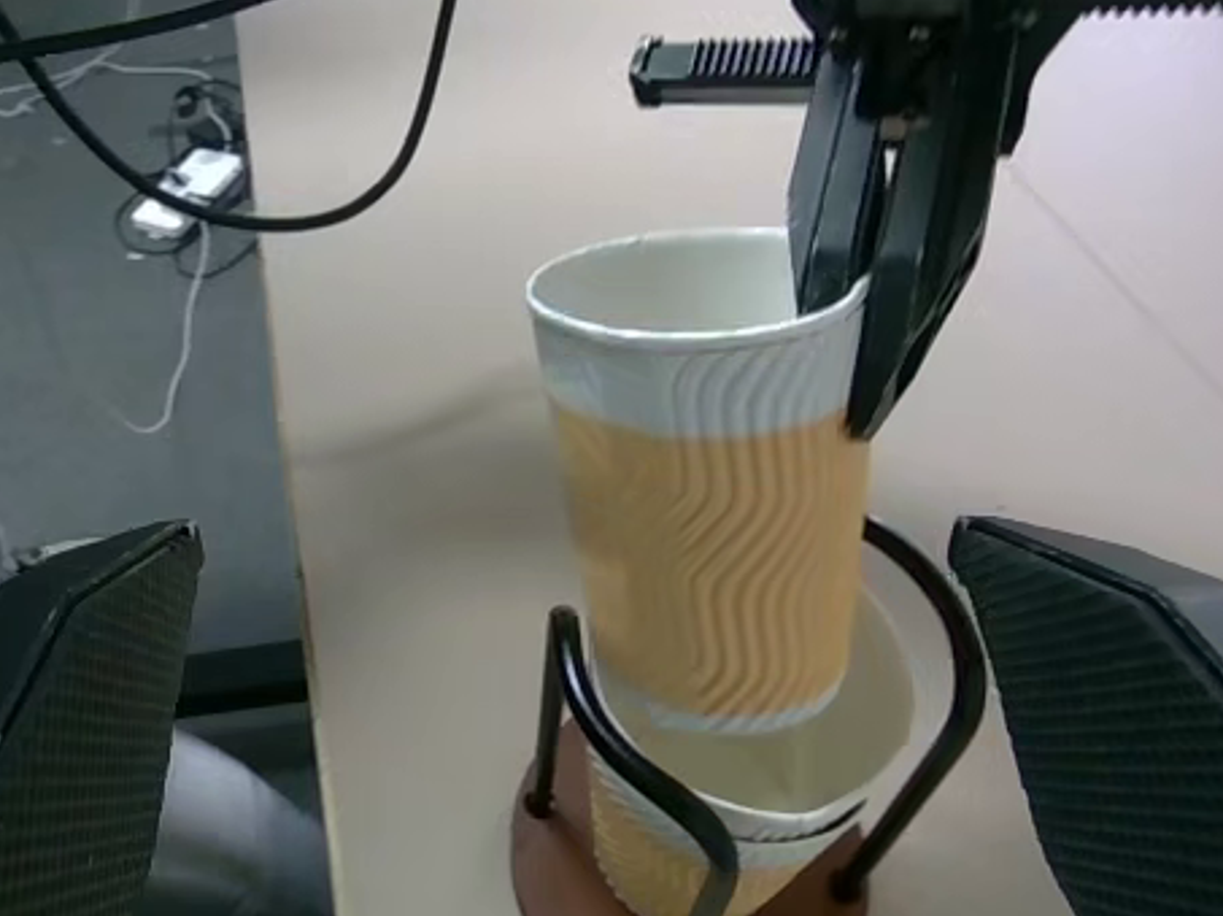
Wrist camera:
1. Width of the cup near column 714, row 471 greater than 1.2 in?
yep
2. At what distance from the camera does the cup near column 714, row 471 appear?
7.3 in
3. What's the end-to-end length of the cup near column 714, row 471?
4.1 in
